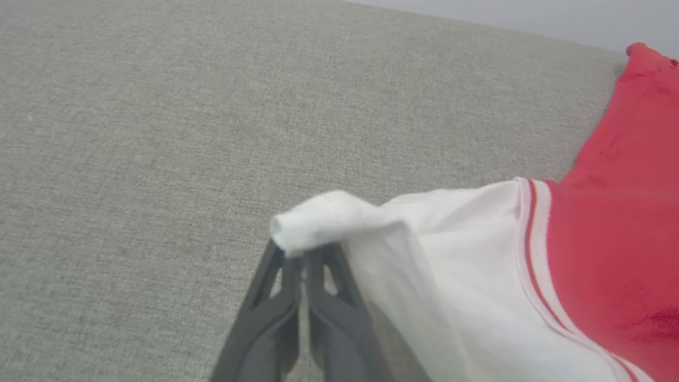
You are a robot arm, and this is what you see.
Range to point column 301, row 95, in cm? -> roughly 26.8 cm
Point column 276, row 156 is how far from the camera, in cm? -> roughly 22.5 cm
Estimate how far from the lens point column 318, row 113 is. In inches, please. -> roughly 10.1 in
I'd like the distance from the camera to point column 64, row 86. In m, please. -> roughly 0.246 m
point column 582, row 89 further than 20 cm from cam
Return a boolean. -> true
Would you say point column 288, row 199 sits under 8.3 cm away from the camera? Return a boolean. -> false
